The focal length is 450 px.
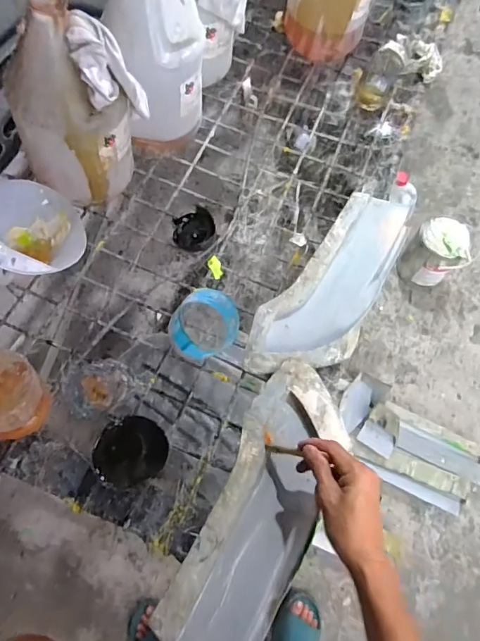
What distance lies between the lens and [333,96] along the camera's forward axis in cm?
88.2

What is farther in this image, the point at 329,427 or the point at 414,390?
the point at 414,390

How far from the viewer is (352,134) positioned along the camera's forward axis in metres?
0.845

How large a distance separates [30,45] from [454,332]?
147.1cm

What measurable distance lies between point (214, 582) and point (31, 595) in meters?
1.010

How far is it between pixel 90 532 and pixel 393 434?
0.925 metres

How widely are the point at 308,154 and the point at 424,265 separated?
2.669 feet

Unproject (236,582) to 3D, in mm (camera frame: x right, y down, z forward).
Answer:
(-4, 292, 496)

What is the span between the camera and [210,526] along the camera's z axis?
1.682ft

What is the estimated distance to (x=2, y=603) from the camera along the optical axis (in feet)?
3.960

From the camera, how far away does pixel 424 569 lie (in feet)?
4.218

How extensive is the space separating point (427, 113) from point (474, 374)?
1136 millimetres

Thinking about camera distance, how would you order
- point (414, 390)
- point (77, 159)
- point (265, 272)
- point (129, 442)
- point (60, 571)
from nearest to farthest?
point (129, 442)
point (77, 159)
point (265, 272)
point (60, 571)
point (414, 390)

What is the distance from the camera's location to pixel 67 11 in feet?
1.680

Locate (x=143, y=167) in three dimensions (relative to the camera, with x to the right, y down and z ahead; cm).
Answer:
(-16.8, -26.7, 77.8)

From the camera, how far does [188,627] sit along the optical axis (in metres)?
0.472

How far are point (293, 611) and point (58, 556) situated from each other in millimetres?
670

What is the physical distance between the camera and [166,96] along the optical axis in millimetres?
683

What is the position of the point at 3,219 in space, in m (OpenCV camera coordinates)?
(-0.344, -0.147, 0.648)

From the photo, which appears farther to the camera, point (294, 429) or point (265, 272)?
point (265, 272)

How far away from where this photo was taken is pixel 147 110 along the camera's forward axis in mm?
657

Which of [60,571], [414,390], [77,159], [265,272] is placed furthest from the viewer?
[414,390]

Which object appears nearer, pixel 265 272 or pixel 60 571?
pixel 265 272
